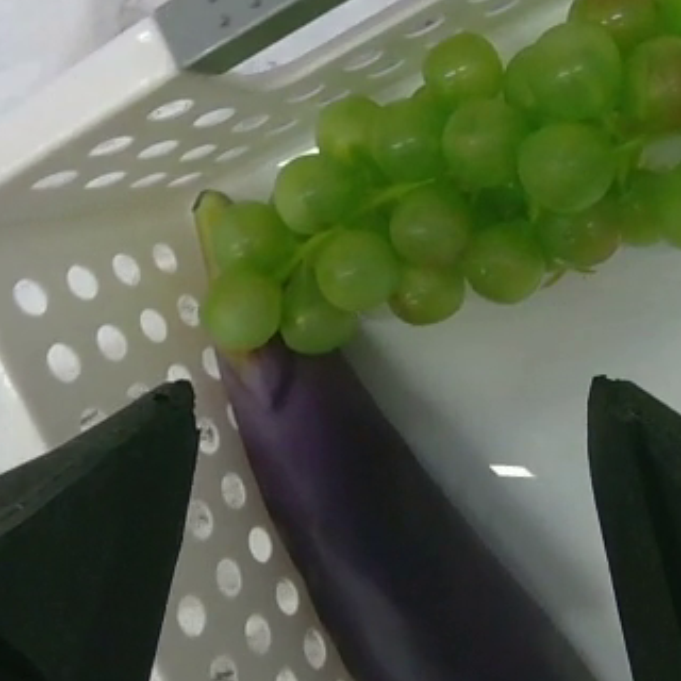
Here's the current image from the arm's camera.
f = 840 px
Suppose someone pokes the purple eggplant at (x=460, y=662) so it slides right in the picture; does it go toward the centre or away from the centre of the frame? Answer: Away from the centre.
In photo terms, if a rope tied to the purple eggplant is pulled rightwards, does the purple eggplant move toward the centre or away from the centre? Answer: Away from the centre.
